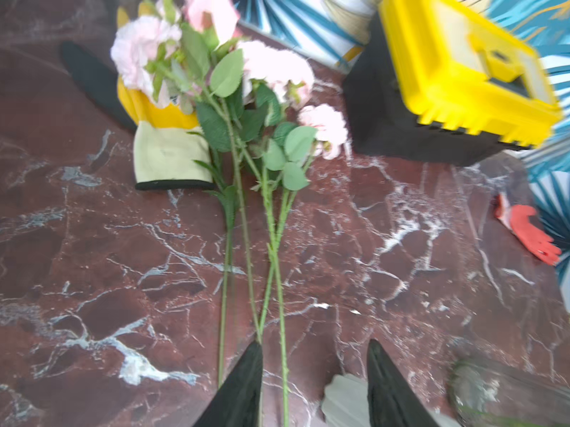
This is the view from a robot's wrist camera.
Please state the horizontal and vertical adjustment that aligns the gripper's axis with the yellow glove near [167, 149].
left 16.3 centimetres, up 2.7 centimetres
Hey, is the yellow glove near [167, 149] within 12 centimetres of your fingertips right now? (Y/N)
N
